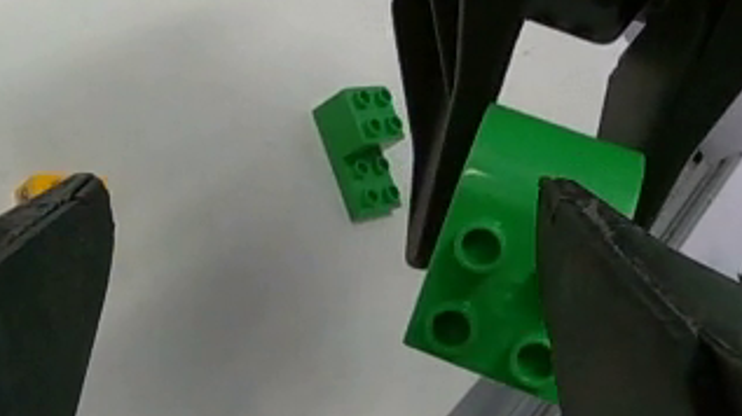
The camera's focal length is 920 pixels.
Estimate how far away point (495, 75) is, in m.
0.189
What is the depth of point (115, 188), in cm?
39.8
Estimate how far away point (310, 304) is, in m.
0.440
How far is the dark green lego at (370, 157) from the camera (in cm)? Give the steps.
True span: about 7.0 cm
Endpoints: (346, 89), (390, 212)
Span in pixels = sqrt((390 - 346)^2 + (212 - 89)^2) = 131 px
Distance = focal length * true span / span in pixels = 920 * 7.0 / 131 = 49.2 cm
